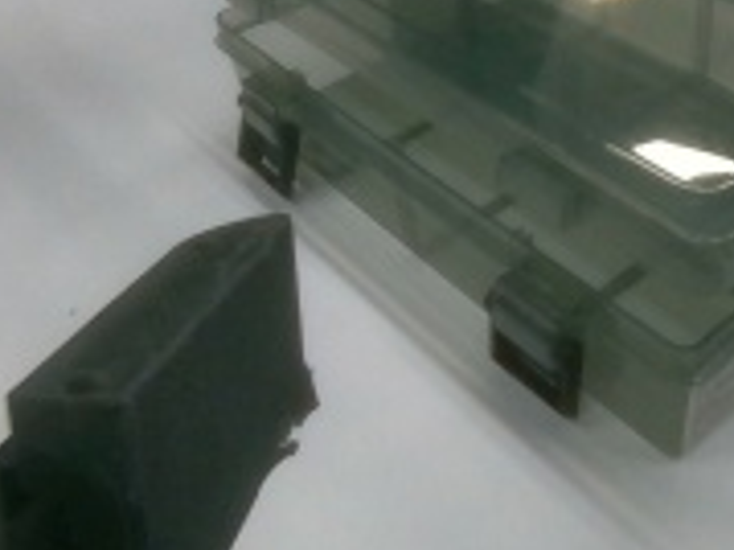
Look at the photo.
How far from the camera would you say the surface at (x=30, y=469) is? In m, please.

0.072 m.

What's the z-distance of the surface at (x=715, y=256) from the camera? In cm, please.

17.9 cm.

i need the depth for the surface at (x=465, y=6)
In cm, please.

28.9 cm.

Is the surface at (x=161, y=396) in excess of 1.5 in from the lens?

Yes.

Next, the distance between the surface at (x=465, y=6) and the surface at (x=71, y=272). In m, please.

0.146 m.

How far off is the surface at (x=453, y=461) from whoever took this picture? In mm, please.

214 mm.

